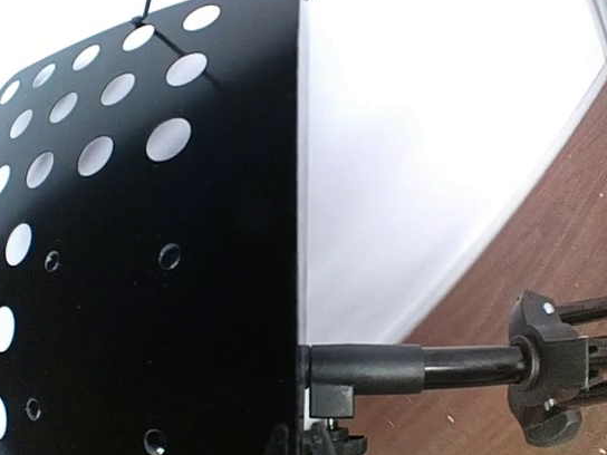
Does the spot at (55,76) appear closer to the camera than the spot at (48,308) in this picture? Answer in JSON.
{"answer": false}
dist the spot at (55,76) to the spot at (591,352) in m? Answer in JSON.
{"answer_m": 0.331}
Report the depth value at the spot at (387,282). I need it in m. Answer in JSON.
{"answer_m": 0.474}
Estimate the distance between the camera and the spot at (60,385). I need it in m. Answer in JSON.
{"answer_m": 0.111}
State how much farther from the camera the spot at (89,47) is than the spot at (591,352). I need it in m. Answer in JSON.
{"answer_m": 0.085}
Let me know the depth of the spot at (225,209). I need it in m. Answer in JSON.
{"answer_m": 0.125}
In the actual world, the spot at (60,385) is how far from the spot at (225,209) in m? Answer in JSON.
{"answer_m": 0.092}
